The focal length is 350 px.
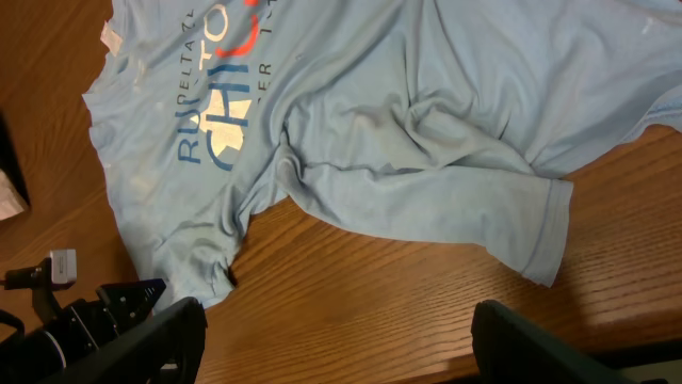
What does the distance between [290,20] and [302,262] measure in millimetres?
246

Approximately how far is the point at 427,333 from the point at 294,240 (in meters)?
0.162

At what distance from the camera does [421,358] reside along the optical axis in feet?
1.109

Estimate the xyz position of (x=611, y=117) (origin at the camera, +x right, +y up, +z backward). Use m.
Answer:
(0.198, 0.053, -0.248)

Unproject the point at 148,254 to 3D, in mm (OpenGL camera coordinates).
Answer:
(-257, -87, -467)

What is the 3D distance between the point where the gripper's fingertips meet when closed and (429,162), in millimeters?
228

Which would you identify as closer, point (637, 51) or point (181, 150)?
point (637, 51)

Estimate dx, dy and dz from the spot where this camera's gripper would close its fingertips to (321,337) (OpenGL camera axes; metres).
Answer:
(-0.018, -0.127, -0.286)

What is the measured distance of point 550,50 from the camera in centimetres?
25.5

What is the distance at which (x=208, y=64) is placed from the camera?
37.9 cm

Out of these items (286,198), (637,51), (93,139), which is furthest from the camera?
(93,139)

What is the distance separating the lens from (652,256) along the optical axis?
25.1 centimetres

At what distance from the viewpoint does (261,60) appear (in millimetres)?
352

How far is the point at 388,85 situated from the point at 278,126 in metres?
0.120

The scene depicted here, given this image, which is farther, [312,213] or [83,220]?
[83,220]

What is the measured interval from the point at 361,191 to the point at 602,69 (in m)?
0.207

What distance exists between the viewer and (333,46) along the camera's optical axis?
1.051 ft

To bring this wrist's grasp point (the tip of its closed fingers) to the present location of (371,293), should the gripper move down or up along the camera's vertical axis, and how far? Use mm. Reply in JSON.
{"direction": "down", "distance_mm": 69}

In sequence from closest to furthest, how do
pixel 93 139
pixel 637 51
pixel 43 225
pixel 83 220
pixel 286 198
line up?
pixel 637 51
pixel 286 198
pixel 93 139
pixel 83 220
pixel 43 225

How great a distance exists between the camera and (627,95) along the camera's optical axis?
24.2 centimetres

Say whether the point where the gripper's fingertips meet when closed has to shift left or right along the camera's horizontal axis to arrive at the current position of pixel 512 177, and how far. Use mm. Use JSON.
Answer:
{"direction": "right", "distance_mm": 136}

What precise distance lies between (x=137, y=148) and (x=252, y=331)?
0.273 m

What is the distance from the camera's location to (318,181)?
1.141 ft

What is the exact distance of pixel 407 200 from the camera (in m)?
0.316

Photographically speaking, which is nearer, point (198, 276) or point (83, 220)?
point (198, 276)

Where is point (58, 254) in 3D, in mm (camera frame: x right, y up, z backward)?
(-319, -73, -390)
